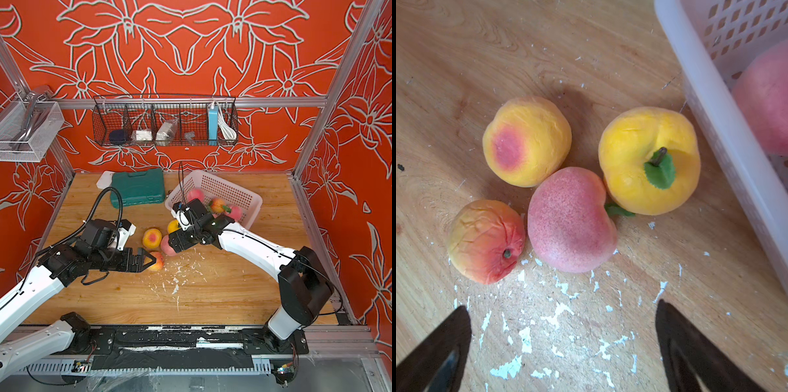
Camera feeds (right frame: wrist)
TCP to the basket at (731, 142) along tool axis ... 4.6 centimeters.
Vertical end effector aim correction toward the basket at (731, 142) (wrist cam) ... Up.
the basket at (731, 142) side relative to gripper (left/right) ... Right.
